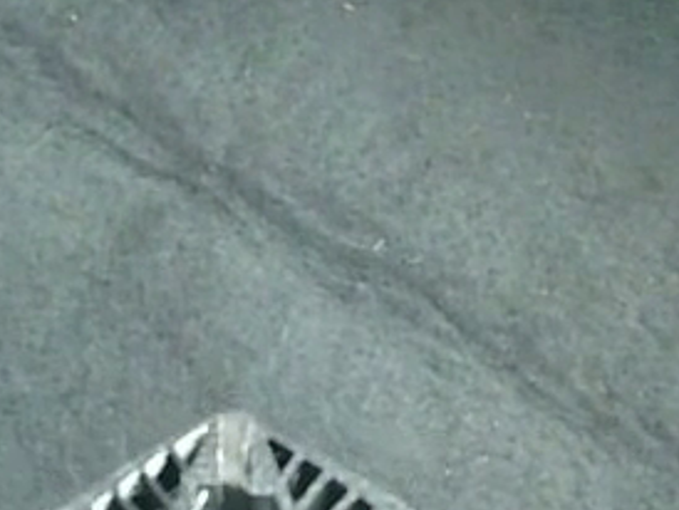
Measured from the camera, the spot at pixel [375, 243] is 22.3 centimetres away.
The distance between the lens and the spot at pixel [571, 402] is 21.3 centimetres.
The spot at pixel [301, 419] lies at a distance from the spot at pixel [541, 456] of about 4.5 centimetres.
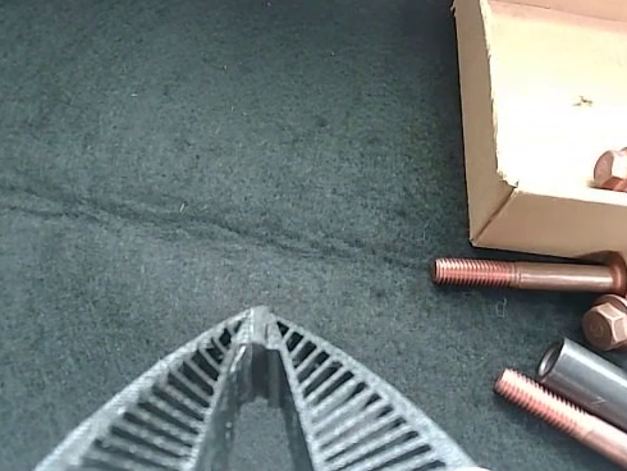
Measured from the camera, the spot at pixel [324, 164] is 23.1 centimetres away.
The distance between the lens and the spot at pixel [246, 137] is 23.6 centimetres.
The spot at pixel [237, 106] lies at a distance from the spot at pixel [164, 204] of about 5.6 centimetres.
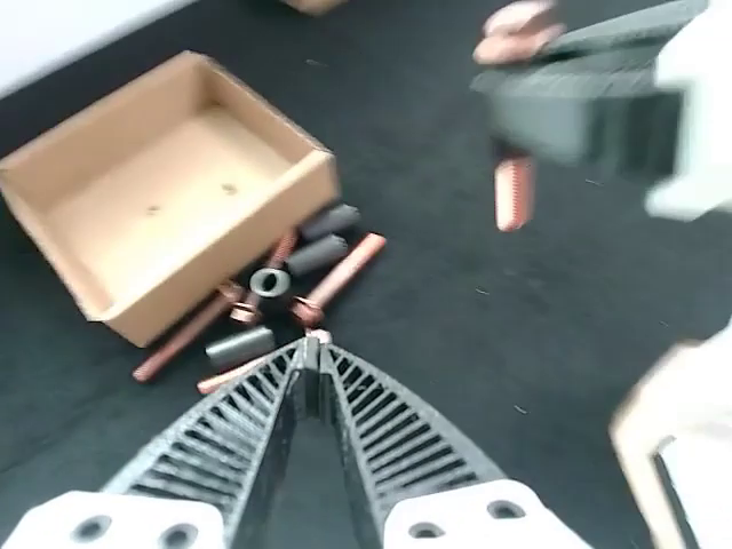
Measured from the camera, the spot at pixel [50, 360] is 31.0 centimetres away.
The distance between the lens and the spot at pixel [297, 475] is 25.8 centimetres.
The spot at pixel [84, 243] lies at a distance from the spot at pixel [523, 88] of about 32.0 centimetres.
